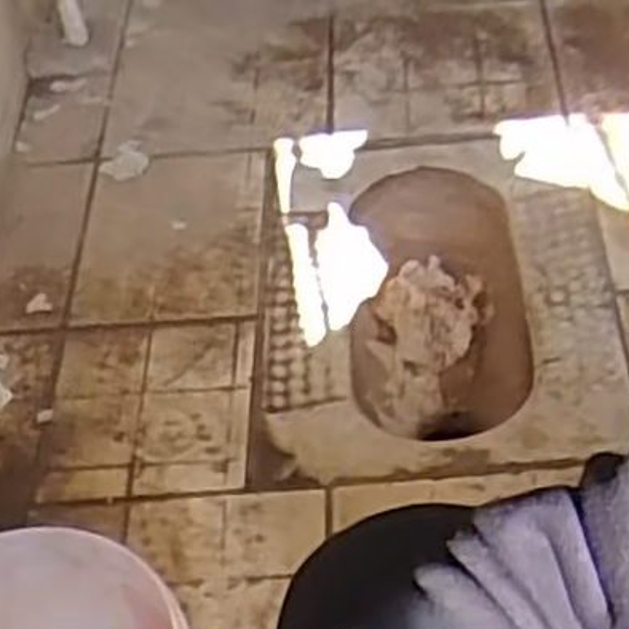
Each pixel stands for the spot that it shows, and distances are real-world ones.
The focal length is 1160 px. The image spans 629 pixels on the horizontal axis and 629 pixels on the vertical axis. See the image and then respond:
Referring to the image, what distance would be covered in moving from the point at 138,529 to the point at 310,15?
0.935m

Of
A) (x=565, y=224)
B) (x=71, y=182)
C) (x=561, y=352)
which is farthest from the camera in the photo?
(x=71, y=182)

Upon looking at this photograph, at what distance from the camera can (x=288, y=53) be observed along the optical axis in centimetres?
172.2

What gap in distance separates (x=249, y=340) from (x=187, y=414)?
0.416ft

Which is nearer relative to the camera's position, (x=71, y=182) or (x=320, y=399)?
(x=320, y=399)

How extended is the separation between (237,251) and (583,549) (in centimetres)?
110.8

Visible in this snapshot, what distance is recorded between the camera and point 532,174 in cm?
147.5

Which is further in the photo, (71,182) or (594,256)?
(71,182)

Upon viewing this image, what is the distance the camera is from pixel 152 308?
4.519ft

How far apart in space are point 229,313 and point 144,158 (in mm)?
326

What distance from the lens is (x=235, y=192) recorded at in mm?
1520

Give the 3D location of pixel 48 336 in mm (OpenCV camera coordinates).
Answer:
(-306, 26, 1356)

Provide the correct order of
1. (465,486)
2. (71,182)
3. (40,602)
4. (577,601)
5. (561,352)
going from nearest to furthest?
(577,601) < (40,602) < (465,486) < (561,352) < (71,182)

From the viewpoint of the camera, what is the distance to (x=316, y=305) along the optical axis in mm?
1376

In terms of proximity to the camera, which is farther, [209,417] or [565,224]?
[565,224]

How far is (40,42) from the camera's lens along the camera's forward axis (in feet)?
5.674

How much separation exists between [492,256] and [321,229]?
0.723 ft

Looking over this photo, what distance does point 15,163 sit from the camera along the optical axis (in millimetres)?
1589

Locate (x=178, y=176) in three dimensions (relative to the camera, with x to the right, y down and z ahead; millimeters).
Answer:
(-177, -178, 1549)

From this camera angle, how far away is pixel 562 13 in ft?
5.617

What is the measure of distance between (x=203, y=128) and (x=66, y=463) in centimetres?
58.1

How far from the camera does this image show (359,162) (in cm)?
152.5

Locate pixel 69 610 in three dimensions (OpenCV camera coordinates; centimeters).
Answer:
(-20.4, 24.6, 95.5)
